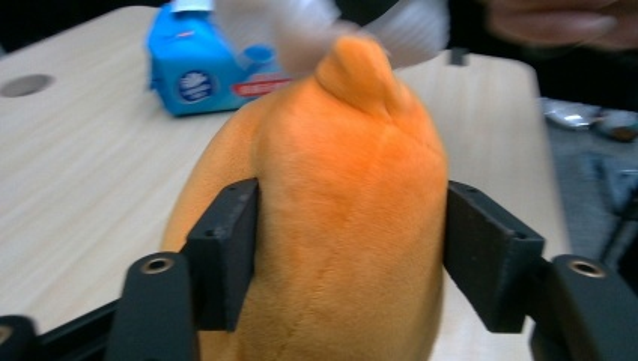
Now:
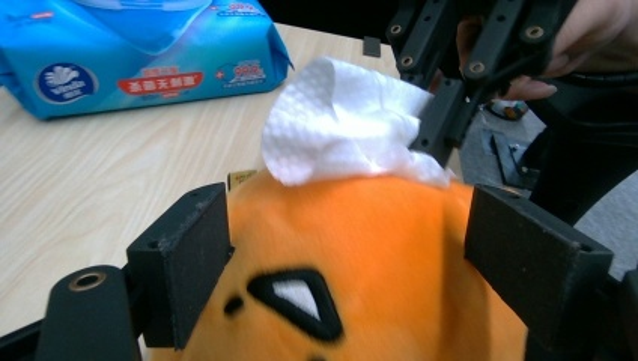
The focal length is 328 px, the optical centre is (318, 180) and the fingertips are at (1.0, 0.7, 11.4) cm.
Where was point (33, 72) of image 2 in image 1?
[175, 78]
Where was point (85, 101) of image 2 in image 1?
[207, 101]
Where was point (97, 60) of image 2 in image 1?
[220, 68]
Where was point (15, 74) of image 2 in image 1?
[163, 79]
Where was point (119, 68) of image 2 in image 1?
[235, 74]
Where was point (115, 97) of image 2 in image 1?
[229, 98]
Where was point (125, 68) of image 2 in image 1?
[240, 74]
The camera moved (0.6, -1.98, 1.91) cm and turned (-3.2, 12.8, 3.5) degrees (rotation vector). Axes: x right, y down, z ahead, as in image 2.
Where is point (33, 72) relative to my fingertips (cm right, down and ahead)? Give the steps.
In image 1: (175, 78)
Lens distortion: small
Without the rotation = (175, 78) rotated by (3.2, -12.8, -3.5) degrees = (64, 54)
Parallax in x = 64 − 33 = 31 px
Pixels from centre = 64 − 318 = -254 px
Depth = (focal length × move right − pixels from centre × move ahead) ÷ parallax = (328 × 0.6 − (-254) × 1.91) ÷ 31 = (196.8 − (-485.14)) ÷ 31 = 681.94 ÷ 31 = 22.0 cm
Right of the camera ≈ -19.3 cm
Down from the camera ≈ -7.3 cm
Offset = (right, down, depth) − fingertips = (-19.3, -7.3, 22.0) − (1.0, 0.7, 11.4) = (-20.3, -8.0, 10.6) cm
Would the fingertips close on that exact spot? no
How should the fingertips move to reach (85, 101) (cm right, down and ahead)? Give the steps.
In image 1: (207, 101)
Lens distortion: small, but the point shifts too little to triangulate reliably
Depth by eye ≈ 23.8 cm
Right of the camera ≈ -17.2 cm
Down from the camera ≈ -5.8 cm
Offset = (right, down, depth) − fingertips = (-17.2, -5.8, 23.8) − (1.0, 0.7, 11.4) = (-18.2, -6.5, 12.4) cm
Would the fingertips close on that exact spot? no
